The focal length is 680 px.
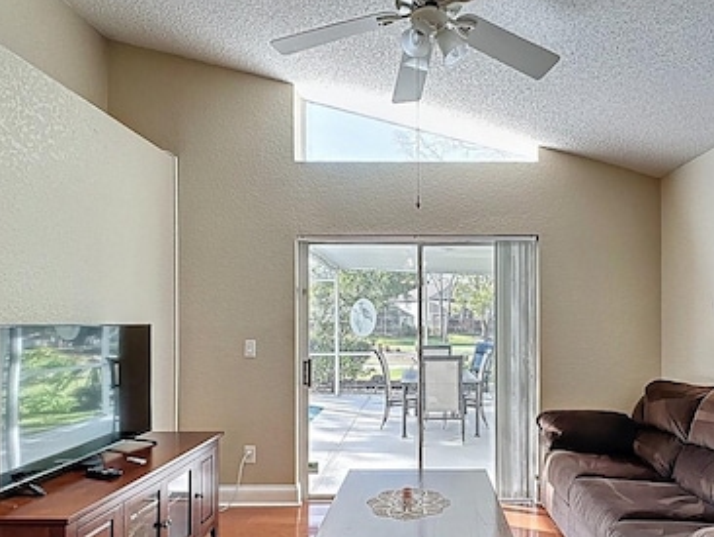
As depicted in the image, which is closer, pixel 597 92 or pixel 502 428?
pixel 597 92

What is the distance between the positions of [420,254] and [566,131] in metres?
1.37

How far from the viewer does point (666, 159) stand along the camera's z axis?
4651mm

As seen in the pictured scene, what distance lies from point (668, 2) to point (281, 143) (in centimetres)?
306

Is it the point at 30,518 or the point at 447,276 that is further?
the point at 447,276

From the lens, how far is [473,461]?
509cm

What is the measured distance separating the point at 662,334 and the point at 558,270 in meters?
0.93

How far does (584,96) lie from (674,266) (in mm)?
1659

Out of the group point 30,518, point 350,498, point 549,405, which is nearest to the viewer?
point 30,518

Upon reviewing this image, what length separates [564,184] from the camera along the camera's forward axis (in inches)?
199

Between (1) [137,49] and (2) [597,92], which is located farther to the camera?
(1) [137,49]

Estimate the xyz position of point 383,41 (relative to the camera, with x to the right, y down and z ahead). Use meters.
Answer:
(0.16, -1.28, 3.98)

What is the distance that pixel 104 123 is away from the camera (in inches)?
162

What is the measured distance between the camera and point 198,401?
513 cm

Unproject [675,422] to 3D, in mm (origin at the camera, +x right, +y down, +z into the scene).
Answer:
(1934, 933, 3900)

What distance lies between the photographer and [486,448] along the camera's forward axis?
16.8 feet

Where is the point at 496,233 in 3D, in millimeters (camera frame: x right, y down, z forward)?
(1057, -258, 5066)

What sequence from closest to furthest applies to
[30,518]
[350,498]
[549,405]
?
1. [30,518]
2. [350,498]
3. [549,405]

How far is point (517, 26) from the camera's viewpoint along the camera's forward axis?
3297mm

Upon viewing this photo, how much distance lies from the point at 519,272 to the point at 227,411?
2432mm

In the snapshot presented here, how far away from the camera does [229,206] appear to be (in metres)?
5.20

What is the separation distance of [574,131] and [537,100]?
543 millimetres

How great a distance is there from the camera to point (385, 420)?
17.6 ft
